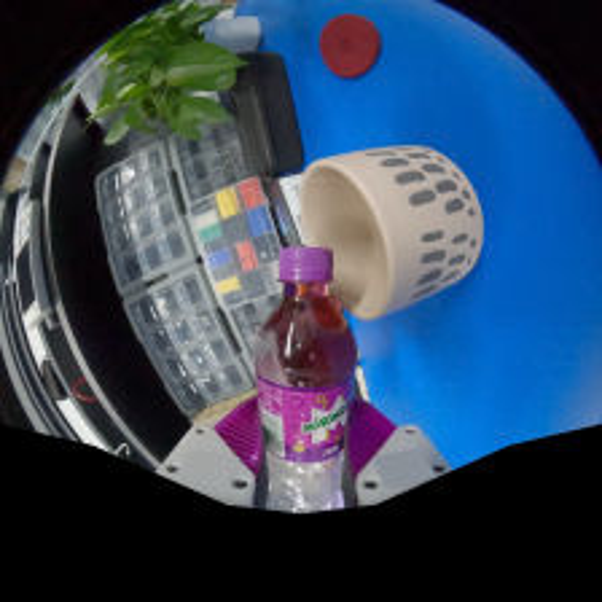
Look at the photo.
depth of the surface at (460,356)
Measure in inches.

6.9

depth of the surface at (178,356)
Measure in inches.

16.0

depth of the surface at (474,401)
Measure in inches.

6.5

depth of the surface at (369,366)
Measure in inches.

15.5

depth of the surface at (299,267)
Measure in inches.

4.1

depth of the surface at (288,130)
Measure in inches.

10.1

